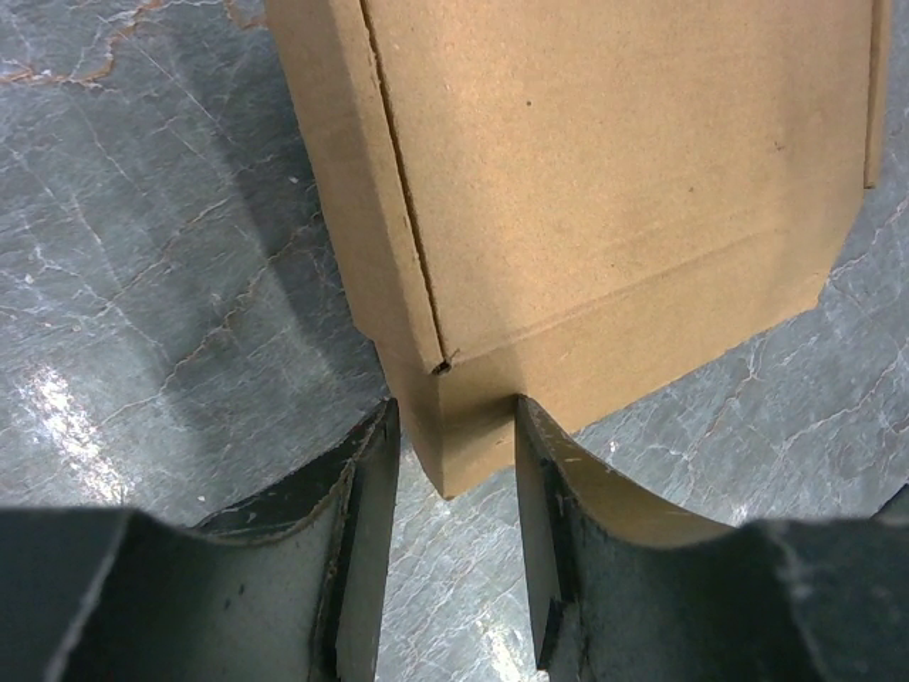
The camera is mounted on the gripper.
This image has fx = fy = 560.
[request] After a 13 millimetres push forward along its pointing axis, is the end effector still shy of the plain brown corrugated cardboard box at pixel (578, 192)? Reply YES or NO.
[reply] YES
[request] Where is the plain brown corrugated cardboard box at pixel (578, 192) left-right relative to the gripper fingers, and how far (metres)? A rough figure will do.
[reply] right 0.03
